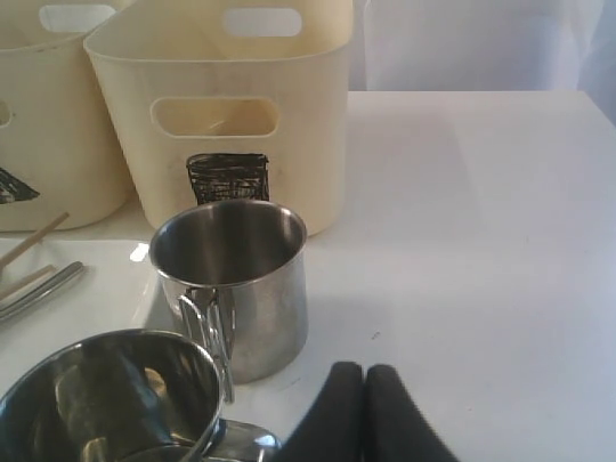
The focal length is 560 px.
the mugs at [235, 286] depth along approach from fingertips (centimetres) = 17.8
L/R of the mugs at [235, 286] w.r.t. gripper = left
